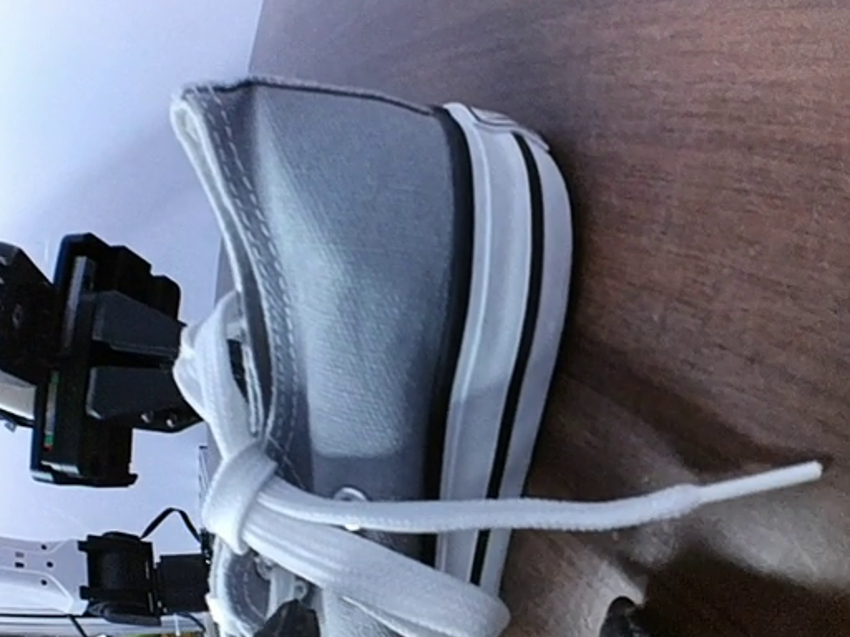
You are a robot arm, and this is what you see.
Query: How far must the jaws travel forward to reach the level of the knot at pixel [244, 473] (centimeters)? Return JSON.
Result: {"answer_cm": 1.6}
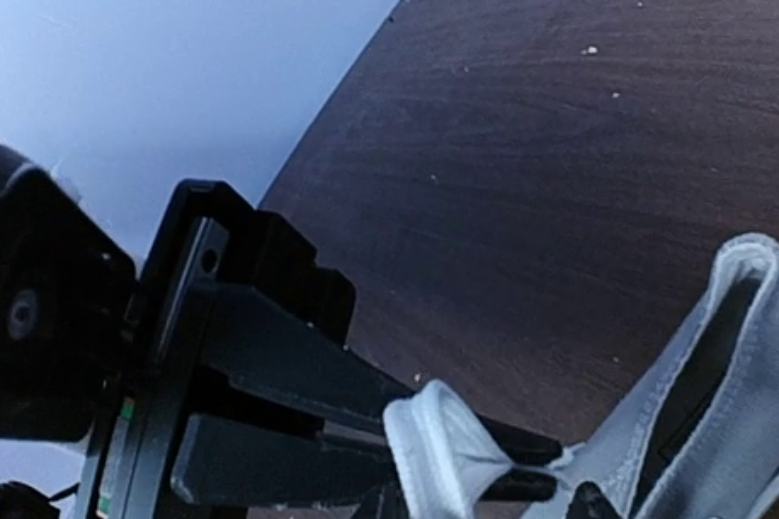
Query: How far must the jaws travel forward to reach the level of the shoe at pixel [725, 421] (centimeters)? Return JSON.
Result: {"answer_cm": 4.6}
